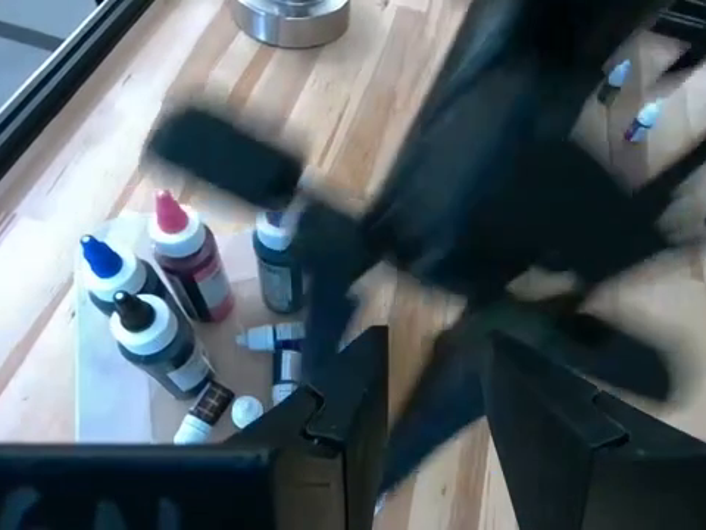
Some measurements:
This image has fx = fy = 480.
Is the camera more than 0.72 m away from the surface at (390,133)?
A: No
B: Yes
A
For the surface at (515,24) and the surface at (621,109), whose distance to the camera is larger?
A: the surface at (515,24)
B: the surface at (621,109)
B
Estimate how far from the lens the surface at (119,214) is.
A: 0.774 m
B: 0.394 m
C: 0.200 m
B
